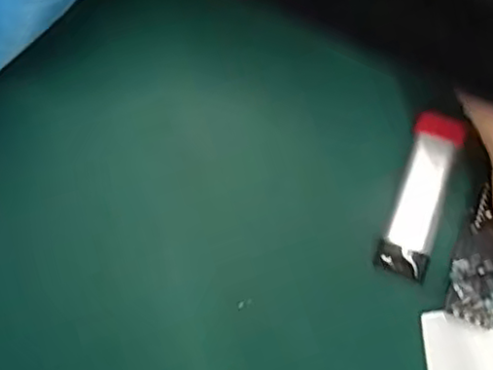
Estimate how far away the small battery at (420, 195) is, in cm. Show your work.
Edges: (446, 115), (397, 274)
Physical size ~ 5.5 cm
Size in the image = sqrt((446 - 397)**2 + (274 - 115)**2) = 166 px
Focal length ~ 660 px
Distance = focal length * physical size / size in the image = 660 * 5.5 / 166 = 21.9 cm
